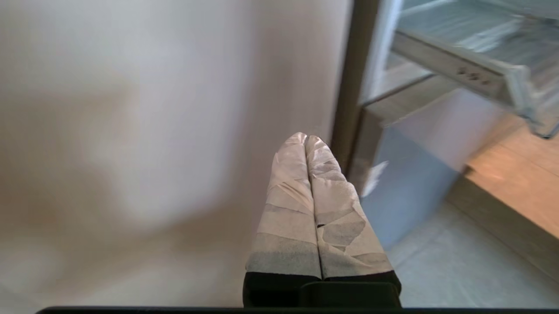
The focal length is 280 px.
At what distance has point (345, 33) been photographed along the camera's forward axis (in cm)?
40.0

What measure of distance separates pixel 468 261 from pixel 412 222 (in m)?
0.270

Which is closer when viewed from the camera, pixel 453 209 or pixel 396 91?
pixel 396 91

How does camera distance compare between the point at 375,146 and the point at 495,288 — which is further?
the point at 495,288

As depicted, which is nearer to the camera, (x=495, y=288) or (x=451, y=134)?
(x=451, y=134)

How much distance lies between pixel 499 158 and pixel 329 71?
143.7 centimetres

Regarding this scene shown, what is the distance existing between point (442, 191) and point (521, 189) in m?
0.571

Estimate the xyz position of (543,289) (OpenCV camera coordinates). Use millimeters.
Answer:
(943, 459, 1005)

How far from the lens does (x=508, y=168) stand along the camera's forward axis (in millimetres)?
1372

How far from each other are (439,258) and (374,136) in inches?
34.23

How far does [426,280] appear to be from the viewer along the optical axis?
1.030 metres

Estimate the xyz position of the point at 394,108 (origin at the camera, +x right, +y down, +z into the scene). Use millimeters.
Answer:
(196, -88, 477)

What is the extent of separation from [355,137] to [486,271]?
37.32 inches

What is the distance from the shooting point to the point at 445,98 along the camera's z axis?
51.0 centimetres

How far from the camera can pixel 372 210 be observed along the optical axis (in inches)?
26.44

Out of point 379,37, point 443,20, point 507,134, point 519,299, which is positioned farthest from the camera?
point 507,134

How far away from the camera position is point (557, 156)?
141.1 centimetres

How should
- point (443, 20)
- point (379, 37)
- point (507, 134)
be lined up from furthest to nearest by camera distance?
1. point (507, 134)
2. point (443, 20)
3. point (379, 37)

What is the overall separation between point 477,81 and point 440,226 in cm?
96.6

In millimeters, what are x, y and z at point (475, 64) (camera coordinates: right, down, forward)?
(266, -129, 379)

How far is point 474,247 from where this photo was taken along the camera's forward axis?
111.4 centimetres

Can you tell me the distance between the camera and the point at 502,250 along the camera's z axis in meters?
1.104

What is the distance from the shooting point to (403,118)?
1.519ft
